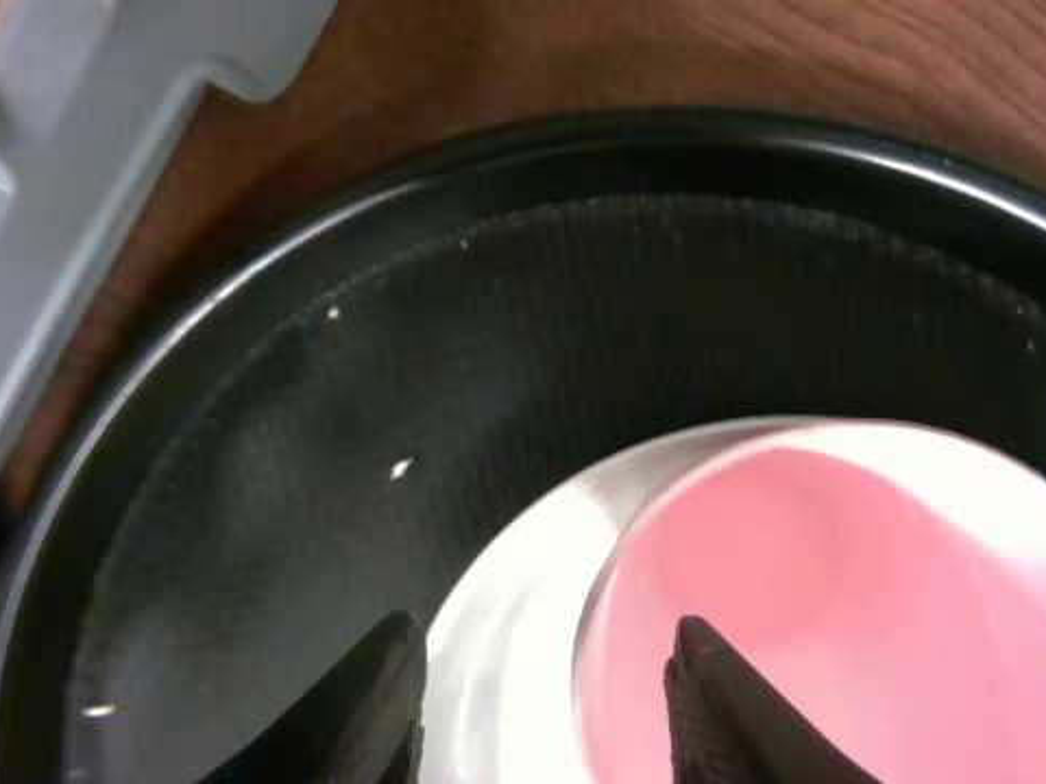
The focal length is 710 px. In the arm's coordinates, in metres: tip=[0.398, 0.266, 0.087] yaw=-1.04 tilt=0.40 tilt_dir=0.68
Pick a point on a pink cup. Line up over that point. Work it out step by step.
Pink cup: pixel (911, 584)
Spot straight below the gripper: (560, 526)
Error right in the image ~ 0.087 m
Error up in the image ~ -0.016 m
Image right, in the arm's axes = (cos(yaw), sin(yaw)) = (cos(-1.04), sin(-1.04)) = (0.506, -0.862)
Image up, in the arm's axes = (-sin(yaw), cos(yaw)) = (0.862, 0.506)
Move = error right * image right + error up * image up = 0.087 * (0.506, -0.862) + (-0.016) * (0.862, 0.506) = (0.030, -0.083) m
New position = tip + move = (0.398, 0.266) + (0.030, -0.083) = (0.428, 0.183) m
Length of the move = sqrt(0.030**2 + (-0.083)**2) = 0.088 m
Lined up to begin with (within 0.02 m)? 0.088 >= 0.02, so no
